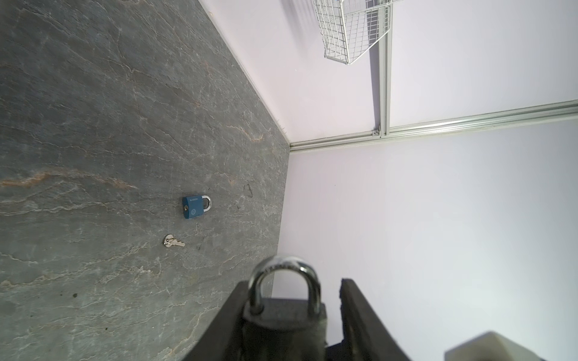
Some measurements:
### Going from the bottom of the image toward the top, which do you get to later: the silver shackle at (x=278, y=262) or the dark-bodied padlock at (x=286, y=325)?
the silver shackle

### If a torch held at the camera lights two identical objects, which ends up lit more strongly, the silver key at (x=171, y=241) or the silver shackle?
the silver shackle

### If the silver shackle should be pushed away from the silver key at (x=171, y=241), do the fingers go on its left or right side in the camera image?
left

### Which way should the silver key at (x=171, y=241) slide to reach the farther side edge of the photo, right or left?
right

### With only the camera's flash lighting them and equally reflective surfaces, which should I tell someone will look dimmer, the dark-bodied padlock at (x=286, y=325) or the blue padlock at (x=193, y=208)?
the blue padlock

### If a depth image from this camera shows near things brighter, would the silver key at (x=171, y=241) appear darker than the silver shackle?
yes

